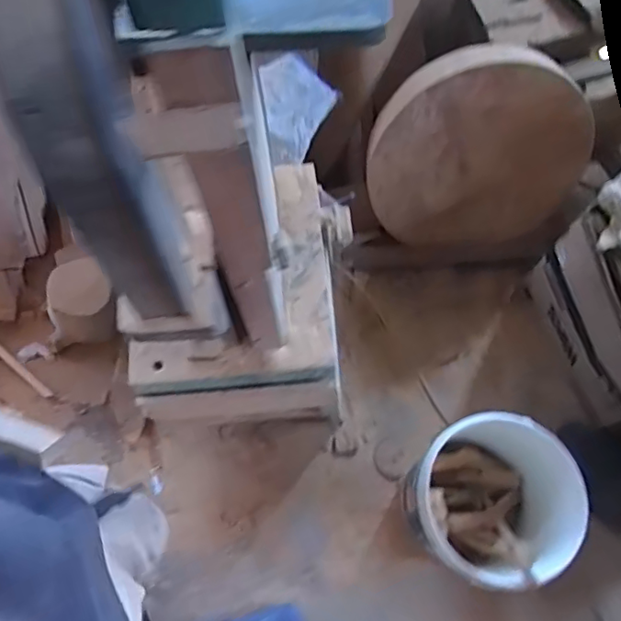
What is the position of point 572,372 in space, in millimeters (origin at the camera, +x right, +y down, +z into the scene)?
(651, 154, 1377)

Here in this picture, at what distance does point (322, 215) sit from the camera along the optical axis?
1.066m

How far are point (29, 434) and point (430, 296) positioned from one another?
1.161m

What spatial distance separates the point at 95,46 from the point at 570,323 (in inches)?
53.12

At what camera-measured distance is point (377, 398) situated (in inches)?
56.72

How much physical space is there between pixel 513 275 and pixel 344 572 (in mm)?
870

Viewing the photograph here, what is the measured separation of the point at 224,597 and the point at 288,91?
1162 mm

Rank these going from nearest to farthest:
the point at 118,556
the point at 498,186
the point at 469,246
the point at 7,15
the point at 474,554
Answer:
the point at 7,15, the point at 118,556, the point at 474,554, the point at 498,186, the point at 469,246

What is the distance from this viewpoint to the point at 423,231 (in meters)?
1.489

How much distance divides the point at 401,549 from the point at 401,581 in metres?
0.065

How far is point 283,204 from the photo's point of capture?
1.026 metres

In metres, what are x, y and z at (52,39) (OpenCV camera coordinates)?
(-0.122, -0.128, 0.263)

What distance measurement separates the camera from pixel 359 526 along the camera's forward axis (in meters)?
1.308

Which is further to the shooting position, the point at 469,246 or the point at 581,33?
the point at 469,246

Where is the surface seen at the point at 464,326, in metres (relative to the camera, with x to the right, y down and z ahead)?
(0.414, 0.043, 1.494)

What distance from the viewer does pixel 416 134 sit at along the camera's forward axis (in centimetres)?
127.3

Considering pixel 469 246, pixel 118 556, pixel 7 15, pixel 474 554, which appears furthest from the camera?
pixel 469 246

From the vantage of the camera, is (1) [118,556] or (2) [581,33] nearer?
(1) [118,556]

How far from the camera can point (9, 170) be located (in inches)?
56.48

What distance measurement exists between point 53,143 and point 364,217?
124.4 cm

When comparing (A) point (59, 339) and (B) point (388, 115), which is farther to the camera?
(A) point (59, 339)

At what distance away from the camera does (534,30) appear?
1254 millimetres

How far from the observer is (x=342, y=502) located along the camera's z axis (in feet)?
4.373
